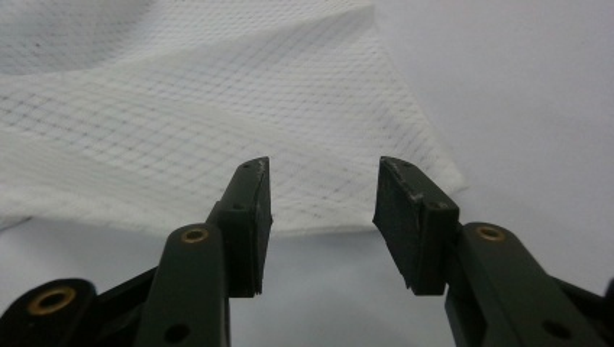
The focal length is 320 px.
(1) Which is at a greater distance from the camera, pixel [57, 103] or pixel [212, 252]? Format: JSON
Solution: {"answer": "pixel [57, 103]"}
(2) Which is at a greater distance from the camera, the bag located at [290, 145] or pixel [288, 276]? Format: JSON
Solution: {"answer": "bag located at [290, 145]"}
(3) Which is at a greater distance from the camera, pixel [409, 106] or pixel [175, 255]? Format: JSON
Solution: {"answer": "pixel [409, 106]"}
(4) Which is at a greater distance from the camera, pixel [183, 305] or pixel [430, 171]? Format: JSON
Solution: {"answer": "pixel [430, 171]"}
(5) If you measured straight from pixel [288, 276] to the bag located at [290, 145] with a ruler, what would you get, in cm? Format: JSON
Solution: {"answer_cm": 7.1}
